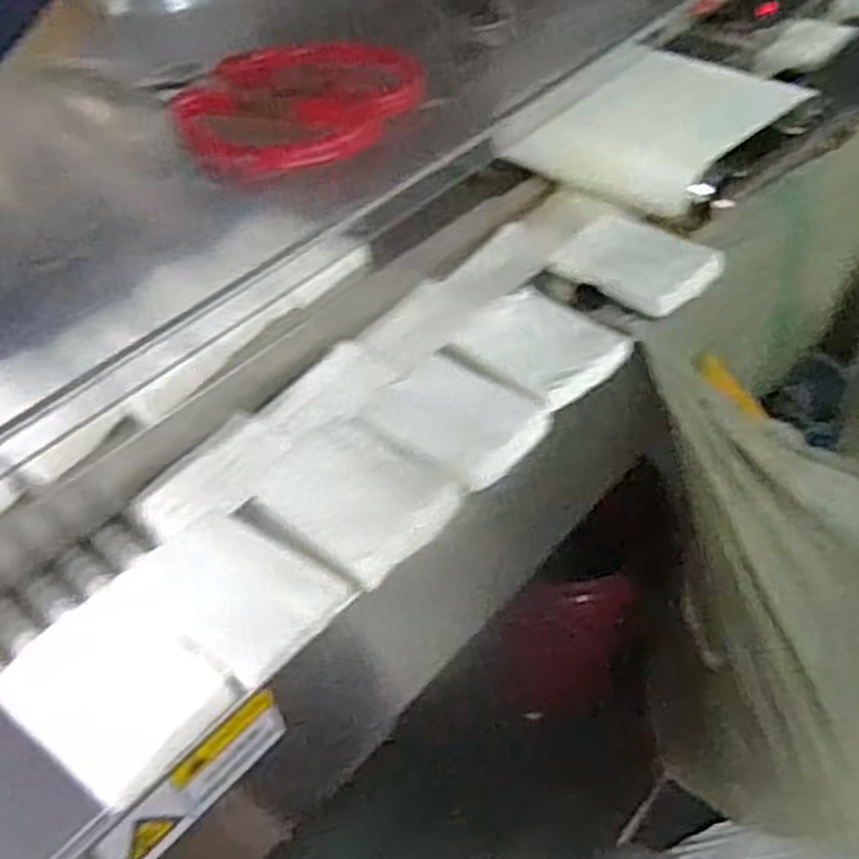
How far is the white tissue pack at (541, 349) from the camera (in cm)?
60.9
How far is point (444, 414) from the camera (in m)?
0.546
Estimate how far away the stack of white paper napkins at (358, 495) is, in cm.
52.4
